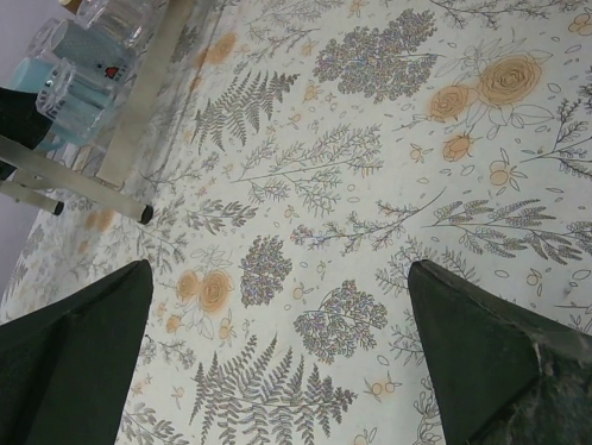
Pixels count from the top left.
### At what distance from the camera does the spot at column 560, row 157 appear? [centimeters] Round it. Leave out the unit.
27

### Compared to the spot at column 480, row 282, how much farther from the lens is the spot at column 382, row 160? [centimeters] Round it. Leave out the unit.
8

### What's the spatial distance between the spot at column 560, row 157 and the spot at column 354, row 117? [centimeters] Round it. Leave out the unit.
16

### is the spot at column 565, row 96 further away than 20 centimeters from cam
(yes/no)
yes

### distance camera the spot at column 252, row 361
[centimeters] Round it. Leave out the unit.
36

